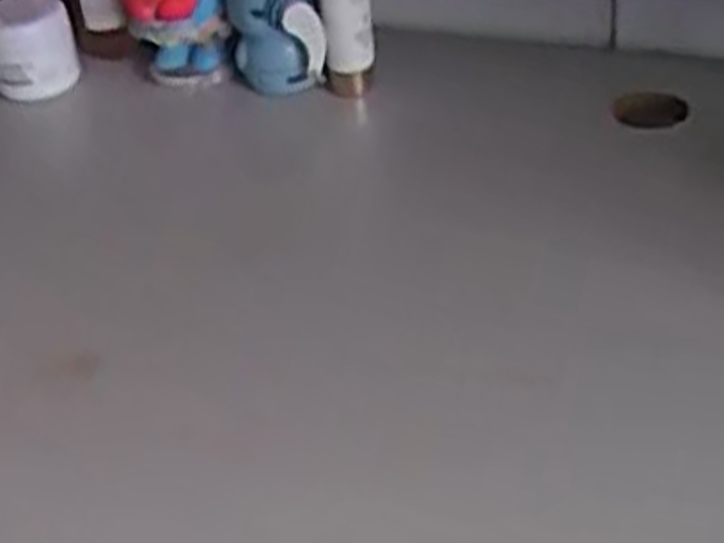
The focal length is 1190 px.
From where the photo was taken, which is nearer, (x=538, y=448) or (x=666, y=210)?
(x=538, y=448)

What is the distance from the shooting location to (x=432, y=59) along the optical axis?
2.913ft

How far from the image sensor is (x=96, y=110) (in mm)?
893

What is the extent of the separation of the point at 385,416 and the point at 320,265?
4.78 inches

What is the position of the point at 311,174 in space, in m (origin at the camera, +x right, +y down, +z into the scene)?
(-0.035, -0.067, 0.834)

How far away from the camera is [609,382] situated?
2.025 ft

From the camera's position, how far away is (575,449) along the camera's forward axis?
0.657 m

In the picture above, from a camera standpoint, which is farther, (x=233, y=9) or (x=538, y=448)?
(x=233, y=9)

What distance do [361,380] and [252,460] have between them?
9.8 centimetres

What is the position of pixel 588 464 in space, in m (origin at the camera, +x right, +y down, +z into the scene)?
(0.126, 0.107, 0.660)

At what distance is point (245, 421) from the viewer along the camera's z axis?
2.771 ft

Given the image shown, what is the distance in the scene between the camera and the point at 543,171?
2.950 ft

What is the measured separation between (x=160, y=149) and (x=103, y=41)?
0.296 feet

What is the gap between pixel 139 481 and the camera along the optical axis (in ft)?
2.973

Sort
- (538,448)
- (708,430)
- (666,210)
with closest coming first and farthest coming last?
(708,430), (538,448), (666,210)

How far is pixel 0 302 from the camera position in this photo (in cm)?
90.4

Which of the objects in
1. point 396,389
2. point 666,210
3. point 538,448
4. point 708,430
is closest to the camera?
point 708,430

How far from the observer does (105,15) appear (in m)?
0.865

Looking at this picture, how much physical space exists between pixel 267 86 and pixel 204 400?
23.6 cm

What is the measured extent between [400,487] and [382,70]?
0.314 metres

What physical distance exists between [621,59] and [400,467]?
1.109 feet

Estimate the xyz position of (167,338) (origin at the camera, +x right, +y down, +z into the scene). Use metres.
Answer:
(-0.147, 0.050, 0.899)

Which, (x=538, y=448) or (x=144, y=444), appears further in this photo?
(x=144, y=444)
